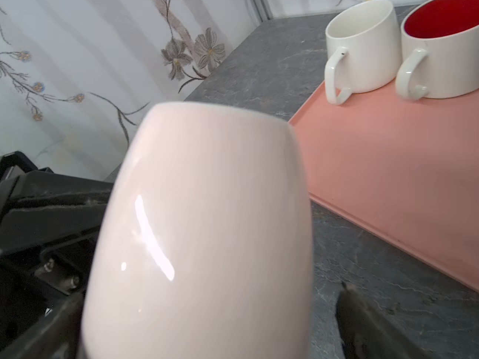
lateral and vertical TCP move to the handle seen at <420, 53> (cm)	22.7 to the right / 6.6 up
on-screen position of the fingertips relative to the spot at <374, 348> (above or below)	above
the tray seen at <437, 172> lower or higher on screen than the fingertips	higher
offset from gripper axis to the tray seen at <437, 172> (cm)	23.4 to the right / 3.5 down
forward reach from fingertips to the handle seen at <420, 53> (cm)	22.7
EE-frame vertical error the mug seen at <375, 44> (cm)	7.2 up
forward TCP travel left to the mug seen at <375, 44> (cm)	28.3
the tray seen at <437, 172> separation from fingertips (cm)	28.7
